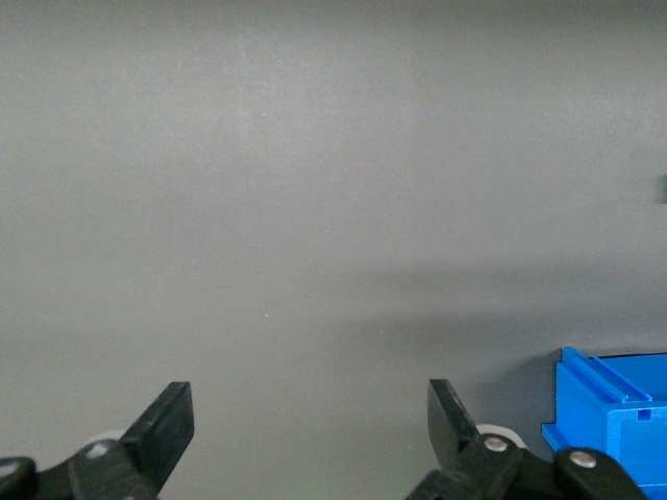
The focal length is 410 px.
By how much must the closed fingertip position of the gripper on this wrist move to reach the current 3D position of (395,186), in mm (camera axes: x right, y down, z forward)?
(85, -148, 351)

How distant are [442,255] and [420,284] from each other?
48 millimetres

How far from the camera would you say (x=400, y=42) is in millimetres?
483

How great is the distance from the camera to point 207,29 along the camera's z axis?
1.600 feet

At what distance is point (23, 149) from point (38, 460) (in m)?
0.460

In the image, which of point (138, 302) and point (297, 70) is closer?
point (297, 70)

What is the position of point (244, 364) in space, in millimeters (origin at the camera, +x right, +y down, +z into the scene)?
(-130, 154, 568)

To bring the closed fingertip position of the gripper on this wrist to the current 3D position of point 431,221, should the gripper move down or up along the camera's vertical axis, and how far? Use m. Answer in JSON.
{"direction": "up", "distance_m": 0.105}

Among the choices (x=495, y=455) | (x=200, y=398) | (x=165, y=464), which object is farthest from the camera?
(x=200, y=398)

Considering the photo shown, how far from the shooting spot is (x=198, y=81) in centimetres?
50.0

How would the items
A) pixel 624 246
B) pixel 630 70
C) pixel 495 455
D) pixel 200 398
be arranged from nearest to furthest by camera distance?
pixel 495 455, pixel 630 70, pixel 624 246, pixel 200 398

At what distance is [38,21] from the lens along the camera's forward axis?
0.493 metres

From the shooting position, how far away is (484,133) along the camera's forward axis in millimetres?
499

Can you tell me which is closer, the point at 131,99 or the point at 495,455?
the point at 495,455

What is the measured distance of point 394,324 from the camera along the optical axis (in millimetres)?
549

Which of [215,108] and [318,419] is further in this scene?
[318,419]

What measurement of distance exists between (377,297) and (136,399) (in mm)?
382

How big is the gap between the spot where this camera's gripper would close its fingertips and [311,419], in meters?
0.452

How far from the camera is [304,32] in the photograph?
0.485 meters

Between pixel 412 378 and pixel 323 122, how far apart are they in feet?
1.195

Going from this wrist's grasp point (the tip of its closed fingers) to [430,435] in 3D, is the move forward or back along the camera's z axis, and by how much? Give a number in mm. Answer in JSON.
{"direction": "back", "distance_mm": 21}

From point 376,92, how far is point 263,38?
0.501 feet

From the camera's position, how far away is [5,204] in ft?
1.761

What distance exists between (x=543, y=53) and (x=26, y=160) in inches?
26.25

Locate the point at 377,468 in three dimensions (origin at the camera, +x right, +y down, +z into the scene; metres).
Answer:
(0.060, 0.315, 0.591)

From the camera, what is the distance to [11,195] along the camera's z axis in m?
0.534

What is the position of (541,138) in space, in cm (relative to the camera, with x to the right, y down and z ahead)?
(25.4, -14.5, 49.8)
